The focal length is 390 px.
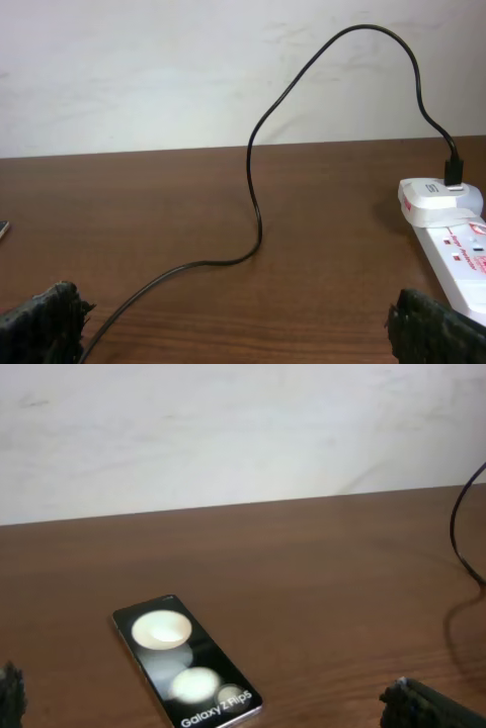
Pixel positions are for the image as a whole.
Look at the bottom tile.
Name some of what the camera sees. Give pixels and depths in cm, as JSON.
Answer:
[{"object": "white wall", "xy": [187, 424], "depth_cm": 57.4}]

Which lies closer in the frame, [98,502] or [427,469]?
[98,502]

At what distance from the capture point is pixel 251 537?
0.55 metres

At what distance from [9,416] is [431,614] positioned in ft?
1.84

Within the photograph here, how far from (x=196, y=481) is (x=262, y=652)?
34.6cm

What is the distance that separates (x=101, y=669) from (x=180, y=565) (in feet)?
0.61

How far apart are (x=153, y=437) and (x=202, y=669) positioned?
0.37 metres

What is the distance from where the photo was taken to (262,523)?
0.60 meters

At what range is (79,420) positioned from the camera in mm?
522

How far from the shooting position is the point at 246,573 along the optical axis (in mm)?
468

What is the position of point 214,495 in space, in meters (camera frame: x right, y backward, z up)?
(-0.048, -0.642, 0.082)

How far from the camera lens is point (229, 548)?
1.713 feet

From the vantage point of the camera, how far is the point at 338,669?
337 mm

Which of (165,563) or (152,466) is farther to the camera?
(152,466)

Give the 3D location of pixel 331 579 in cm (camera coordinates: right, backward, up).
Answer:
(10.2, -46.5, -4.0)

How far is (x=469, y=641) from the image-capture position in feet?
1.25

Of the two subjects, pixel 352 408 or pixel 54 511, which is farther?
pixel 352 408

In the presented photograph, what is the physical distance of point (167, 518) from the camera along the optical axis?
596 millimetres
